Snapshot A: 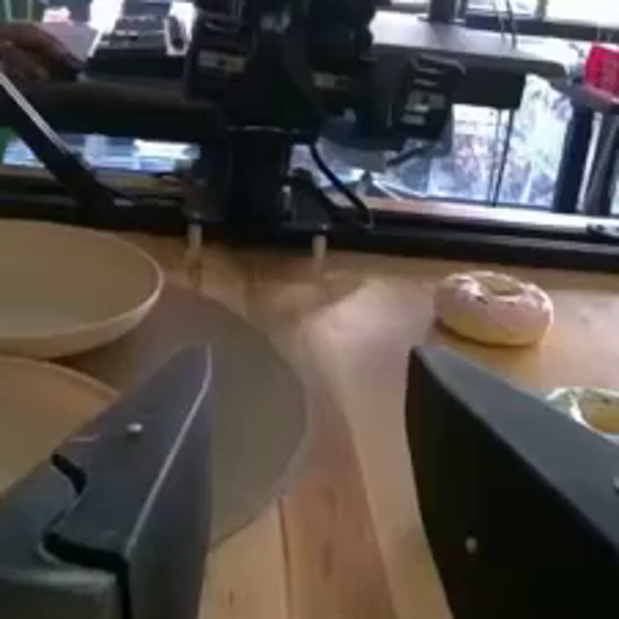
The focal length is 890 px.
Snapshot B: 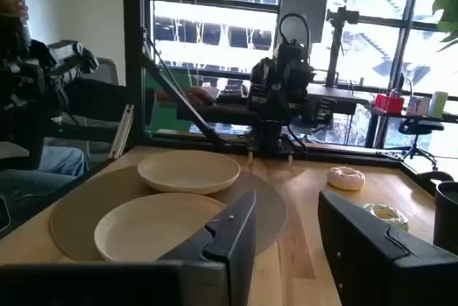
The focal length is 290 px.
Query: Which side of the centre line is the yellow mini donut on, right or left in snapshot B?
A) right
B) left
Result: A) right
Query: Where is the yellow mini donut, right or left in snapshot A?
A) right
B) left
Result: A) right
